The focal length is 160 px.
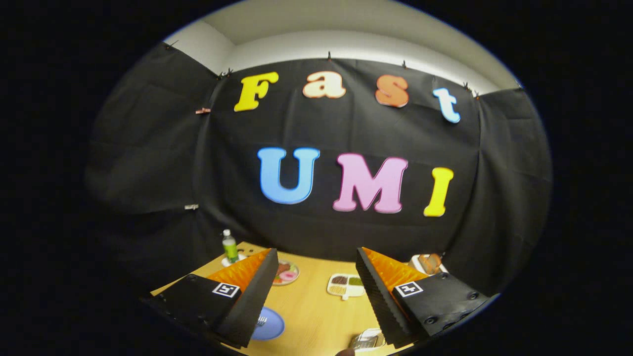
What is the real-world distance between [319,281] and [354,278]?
0.511 ft

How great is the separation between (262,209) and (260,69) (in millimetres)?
1065

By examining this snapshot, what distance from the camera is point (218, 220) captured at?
2.982 feet

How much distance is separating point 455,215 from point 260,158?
3.944 feet

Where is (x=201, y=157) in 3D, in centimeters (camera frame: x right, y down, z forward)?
(-82.2, -20.9, 87.8)

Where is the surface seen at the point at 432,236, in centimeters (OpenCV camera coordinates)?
(65.7, 35.2, 74.4)

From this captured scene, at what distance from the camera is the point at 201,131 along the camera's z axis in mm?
853

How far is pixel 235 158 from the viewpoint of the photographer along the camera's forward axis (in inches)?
33.49

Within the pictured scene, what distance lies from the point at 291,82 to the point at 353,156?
616 mm

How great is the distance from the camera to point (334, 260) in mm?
834

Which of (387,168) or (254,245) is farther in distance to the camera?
(254,245)

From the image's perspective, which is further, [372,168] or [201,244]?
[201,244]

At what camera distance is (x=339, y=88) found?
719 mm

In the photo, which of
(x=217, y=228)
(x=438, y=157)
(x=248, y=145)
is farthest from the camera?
(x=217, y=228)

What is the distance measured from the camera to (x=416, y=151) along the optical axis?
27.79 inches

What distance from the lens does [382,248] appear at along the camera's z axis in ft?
2.589

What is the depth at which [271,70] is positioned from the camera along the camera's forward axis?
2.489ft
